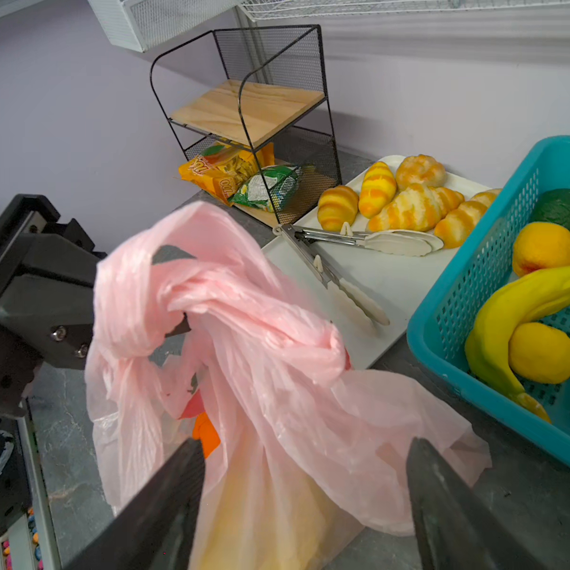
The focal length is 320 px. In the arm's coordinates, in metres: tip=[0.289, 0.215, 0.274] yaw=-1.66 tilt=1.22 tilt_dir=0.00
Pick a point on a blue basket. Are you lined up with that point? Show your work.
Blue basket: at (434, 316)
Spot straight below the gripper: (371, 544)
Gap right in the image: about 0.089 m
Gap up in the image: about 0.147 m
Image right, in the arm's axes = (cos(yaw), sin(yaw)) = (cos(-1.66), sin(-1.66)) = (-0.089, -0.996)
Image up, in the arm's axes = (-sin(yaw), cos(yaw)) = (0.996, -0.089)
Move = gap right * image right + gap up * image up = 0.089 * (-0.089, -0.996) + 0.147 * (0.996, -0.089) = (0.138, -0.102) m
Target = tip + move = (0.289, 0.215) + (0.138, -0.102) = (0.427, 0.113) m
Distance to move = sqrt(0.138^2 + (-0.102)^2) = 0.172 m
Lined up (within 0.02 m)? 0.172 >= 0.02, so no
